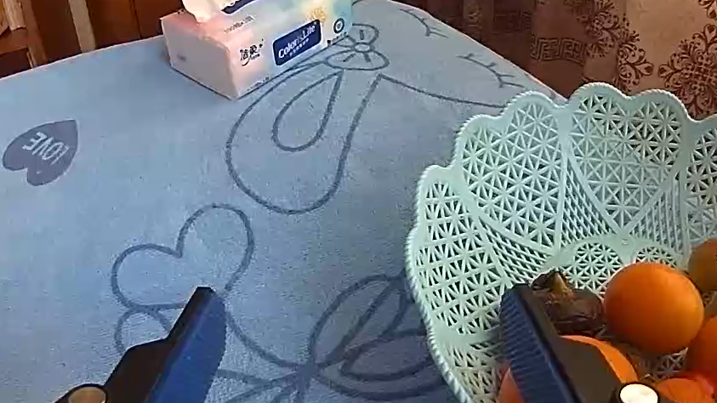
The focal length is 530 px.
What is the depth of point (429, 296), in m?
0.178
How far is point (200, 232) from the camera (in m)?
0.257
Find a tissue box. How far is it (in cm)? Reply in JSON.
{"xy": [293, 18], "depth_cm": 37.4}
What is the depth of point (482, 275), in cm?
21.7
